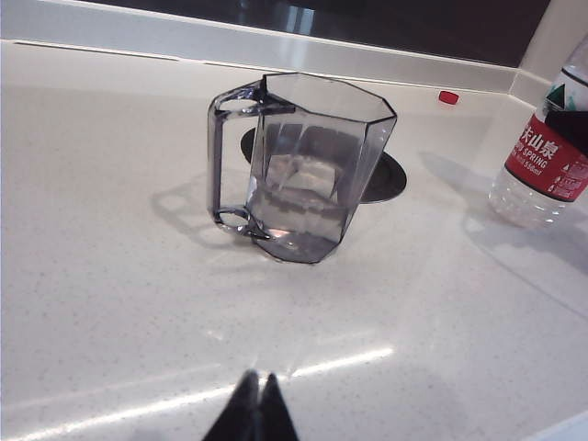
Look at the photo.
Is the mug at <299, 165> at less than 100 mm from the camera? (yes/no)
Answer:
No.
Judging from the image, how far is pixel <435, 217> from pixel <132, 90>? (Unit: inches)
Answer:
13.5 in.
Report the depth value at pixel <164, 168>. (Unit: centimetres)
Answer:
33.3 cm.
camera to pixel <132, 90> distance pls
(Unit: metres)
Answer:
0.456 m.
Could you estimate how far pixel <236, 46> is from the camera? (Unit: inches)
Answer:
24.3 in.
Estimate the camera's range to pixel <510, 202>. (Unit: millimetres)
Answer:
382 mm.
